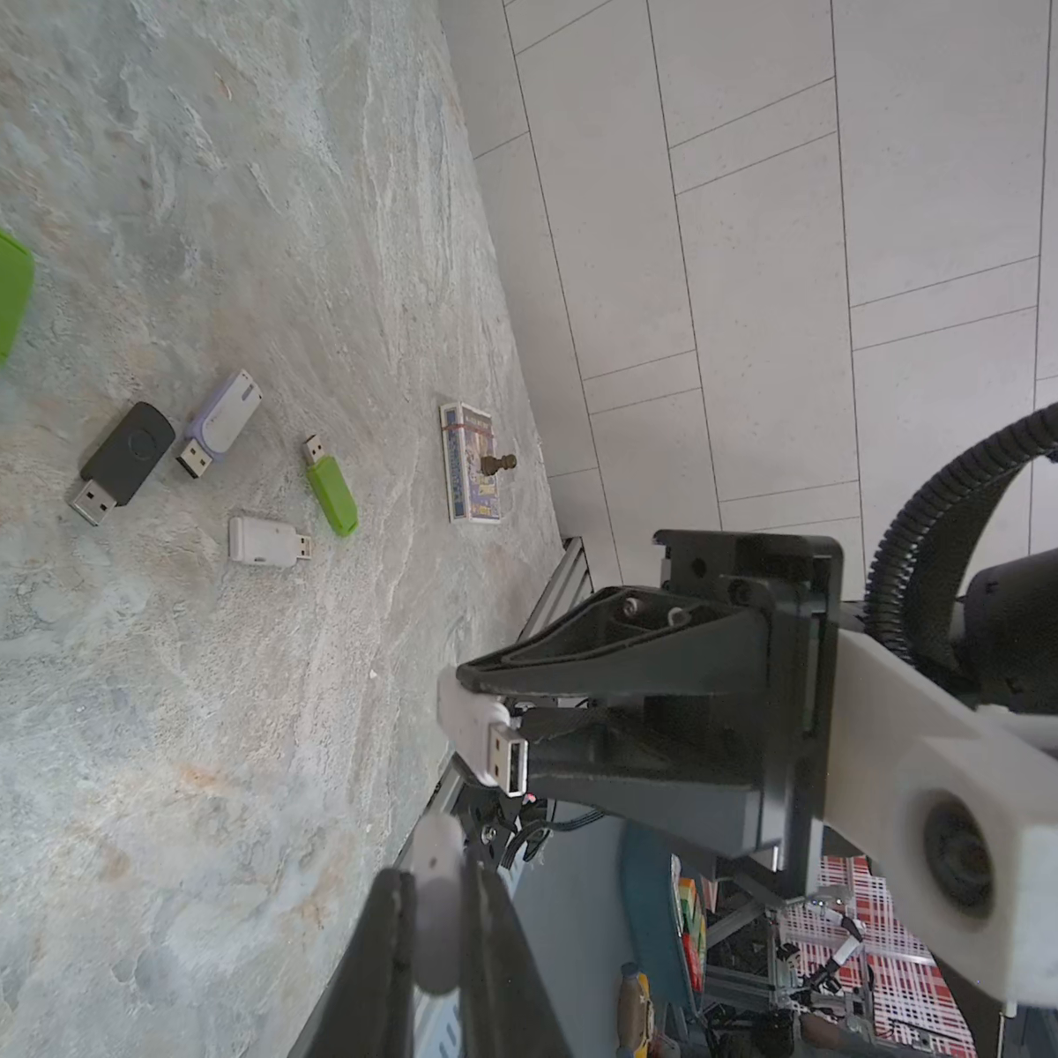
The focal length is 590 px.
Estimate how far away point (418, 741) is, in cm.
38.7
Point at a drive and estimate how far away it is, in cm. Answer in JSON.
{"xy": [489, 742], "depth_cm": 14.8}
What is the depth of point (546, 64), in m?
0.553
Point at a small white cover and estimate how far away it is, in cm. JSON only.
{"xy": [438, 902], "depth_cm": 8.4}
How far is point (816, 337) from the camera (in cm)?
56.7
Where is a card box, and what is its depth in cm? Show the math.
Pixel: (467, 463)
Opposite edges: (464, 404), (477, 523)
Size in pixels = √((477 − 464)² + (523 − 404)²) = 120 px
Real size ≈ 8.8 cm
Distance = focal length × real size / size in pixels = 590 × 8.8 / 120 = 43.3 cm
